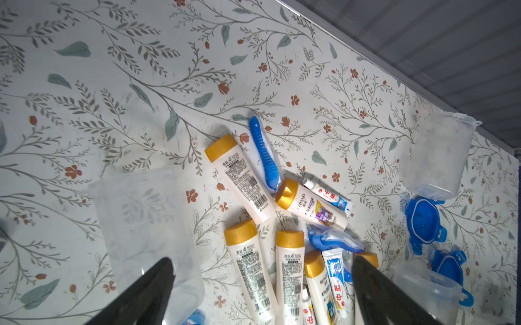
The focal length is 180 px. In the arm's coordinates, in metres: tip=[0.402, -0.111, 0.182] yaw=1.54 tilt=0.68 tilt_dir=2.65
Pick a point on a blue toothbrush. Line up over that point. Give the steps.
Blue toothbrush: at (263, 153)
Where the gripper would land: (218, 217)
Gap right in the picture ≈ 0.061 m
Gap up in the picture ≈ 0.086 m
Picture right, in the arm's axes = (cos(yaw), sin(yaw)) = (cos(1.54), sin(1.54)) = (0.031, 1.000)
Picture up, in the arm's axes = (-sin(yaw), cos(yaw)) = (-1.000, 0.031)
Move = gap right × picture right + gap up × picture up = 0.061 × (0.031, 1.000) + 0.086 × (-1.000, 0.031) = (-0.084, 0.064) m
Goal = tip + move = (0.402, -0.111) + (-0.084, 0.064) = (0.318, -0.047) m
Length of the move = √((-0.084)² + 0.064²) = 0.106 m
Already lined up (within 0.02 m)? 0.106 ≥ 0.02, so no
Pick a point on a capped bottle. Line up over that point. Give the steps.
Capped bottle: at (239, 180)
Where the gripper would land: (218, 217)
Gap right in the picture ≈ 0.024 m
Gap up in the picture ≈ 0.048 m
Picture right, in the arm's axes = (cos(yaw), sin(yaw)) = (cos(1.54), sin(1.54)) = (0.031, 1.000)
Picture up, in the arm's axes = (-sin(yaw), cos(yaw)) = (-1.000, 0.031)
Move = gap right × picture right + gap up × picture up = 0.024 × (0.031, 1.000) + 0.048 × (-1.000, 0.031) = (-0.047, 0.025) m
Goal = tip + move = (0.402, -0.111) + (-0.047, 0.025) = (0.355, -0.086) m
Length of the move = √((-0.047)² + 0.025²) = 0.053 m
Already lined up (within 0.02 m)? 0.053 ≥ 0.02, so no
